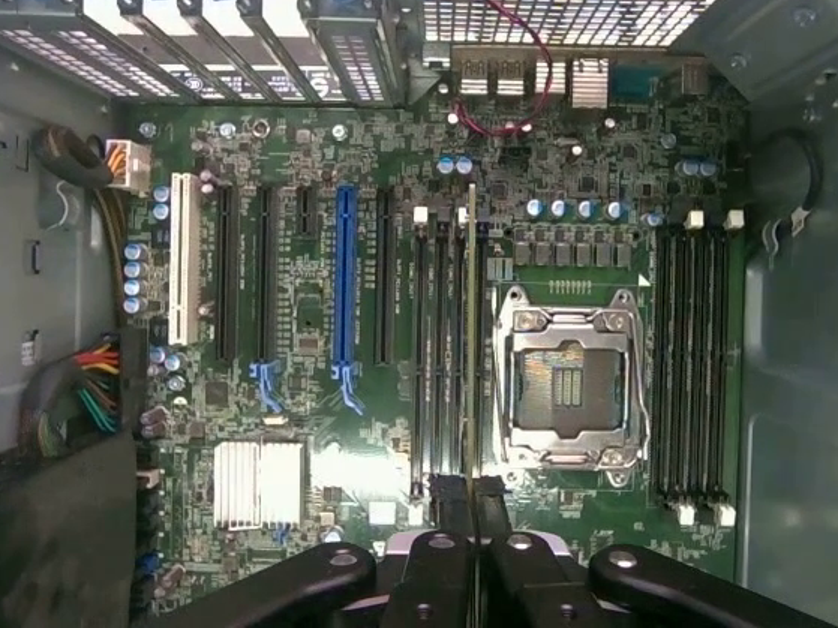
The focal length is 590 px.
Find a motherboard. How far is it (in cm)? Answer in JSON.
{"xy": [389, 299], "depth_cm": 30.7}
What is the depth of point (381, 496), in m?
0.309
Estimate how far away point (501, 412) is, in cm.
30.6
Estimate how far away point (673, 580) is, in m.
0.088
